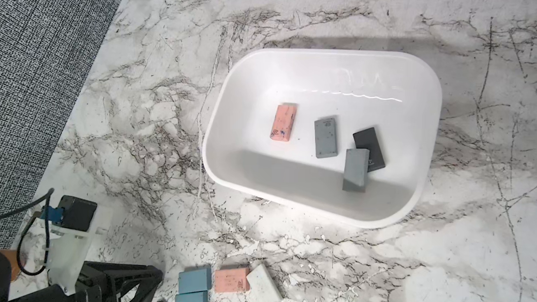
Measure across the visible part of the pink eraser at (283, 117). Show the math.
Physical span ≈ 4.8 cm
Endpoints: (278, 140), (287, 104)
Span in the image = √((287 − 278)² + (140 − 104)²) = 37 px
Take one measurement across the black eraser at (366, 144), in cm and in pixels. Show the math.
Physical span ≈ 4.6 cm
Endpoints: (362, 130), (375, 170)
Span in the image = √((375 − 362)² + (170 − 130)²) = 42 px
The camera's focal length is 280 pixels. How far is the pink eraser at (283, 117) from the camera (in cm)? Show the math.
Depth = focal length × physical span / span in the image = 280 × 4.8 / 37 = 36.3 cm
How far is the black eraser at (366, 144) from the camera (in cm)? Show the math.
Depth = focal length × physical span / span in the image = 280 × 4.6 / 42 = 30.7 cm
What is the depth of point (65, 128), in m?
0.583
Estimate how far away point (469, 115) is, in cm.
29.4
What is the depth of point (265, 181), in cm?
36.5
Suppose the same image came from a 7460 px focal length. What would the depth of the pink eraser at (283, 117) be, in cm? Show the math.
Depth = focal length × physical span / span in the image = 7460 × 4.8 / 37 = 967.8 cm
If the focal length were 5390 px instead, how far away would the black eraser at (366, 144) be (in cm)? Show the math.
Depth = focal length × physical span / span in the image = 5390 × 4.6 / 42 = 590.3 cm
